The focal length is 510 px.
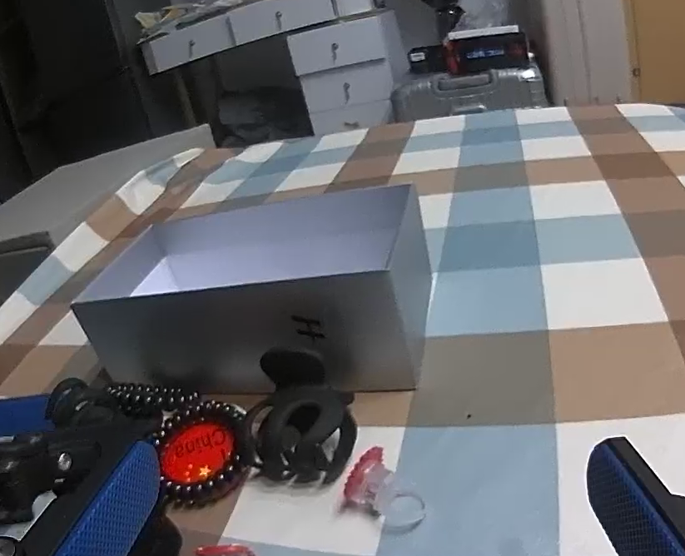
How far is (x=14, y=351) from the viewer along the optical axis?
14.58 inches

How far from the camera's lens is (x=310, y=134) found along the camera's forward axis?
2026 mm

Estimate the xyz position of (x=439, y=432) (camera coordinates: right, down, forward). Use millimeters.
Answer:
(40, 64, 204)

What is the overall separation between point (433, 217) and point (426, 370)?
0.556ft

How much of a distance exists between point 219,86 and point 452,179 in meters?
2.038

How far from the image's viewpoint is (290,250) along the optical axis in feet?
1.037

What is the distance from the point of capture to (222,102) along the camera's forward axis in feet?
6.828

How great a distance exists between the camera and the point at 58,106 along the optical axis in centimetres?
202.1

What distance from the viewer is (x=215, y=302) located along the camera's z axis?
227 mm

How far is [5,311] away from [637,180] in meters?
0.581

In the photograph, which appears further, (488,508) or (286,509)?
(286,509)

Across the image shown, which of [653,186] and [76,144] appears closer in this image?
[653,186]

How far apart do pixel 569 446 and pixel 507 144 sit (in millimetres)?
381

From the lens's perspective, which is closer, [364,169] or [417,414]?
[417,414]

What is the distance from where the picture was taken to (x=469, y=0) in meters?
1.854

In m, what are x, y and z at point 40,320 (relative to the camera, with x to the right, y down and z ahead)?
(-0.276, 0.037, 0.409)

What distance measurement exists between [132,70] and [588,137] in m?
1.921

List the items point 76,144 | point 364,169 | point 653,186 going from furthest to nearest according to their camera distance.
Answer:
point 76,144
point 364,169
point 653,186

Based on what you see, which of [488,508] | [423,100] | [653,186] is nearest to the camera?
[488,508]

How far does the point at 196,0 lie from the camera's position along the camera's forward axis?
6.650 feet

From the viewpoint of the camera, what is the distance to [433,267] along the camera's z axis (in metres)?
0.319

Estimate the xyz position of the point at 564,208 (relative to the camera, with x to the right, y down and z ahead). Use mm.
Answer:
(159, -51, 344)

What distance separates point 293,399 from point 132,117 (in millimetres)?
2083
